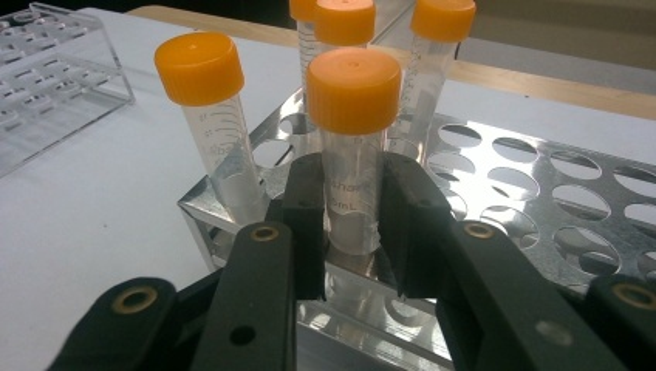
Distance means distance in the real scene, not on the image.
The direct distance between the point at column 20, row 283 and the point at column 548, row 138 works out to 0.37 meters.
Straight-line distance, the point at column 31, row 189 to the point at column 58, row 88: 0.09 meters.
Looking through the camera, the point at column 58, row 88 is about 0.26 meters away.
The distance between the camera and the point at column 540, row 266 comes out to 0.10 meters.
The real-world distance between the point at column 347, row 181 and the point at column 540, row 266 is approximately 0.07 meters.
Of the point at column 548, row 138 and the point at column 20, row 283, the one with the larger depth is the point at column 548, row 138.
